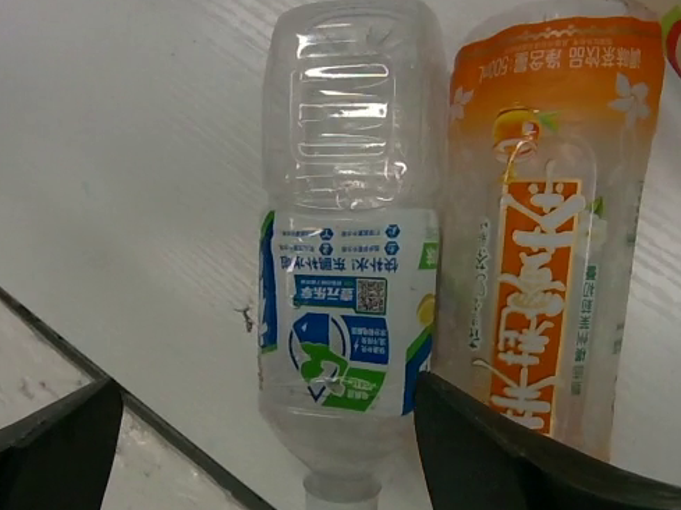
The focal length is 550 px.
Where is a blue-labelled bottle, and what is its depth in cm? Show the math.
Pixel: (346, 258)
Edges: (260, 265), (436, 269)
Span in the image = sqrt((436 - 260)^2 + (269 - 265)^2) = 176 px
Physical span: about 6.1 cm
Depth = focal length * physical span / span in the image = 550 * 6.1 / 176 = 19.1 cm
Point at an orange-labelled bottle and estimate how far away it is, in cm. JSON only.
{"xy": [548, 216], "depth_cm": 16.8}
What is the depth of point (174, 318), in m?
0.271
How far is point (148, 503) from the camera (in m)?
0.291
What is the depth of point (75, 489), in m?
0.117
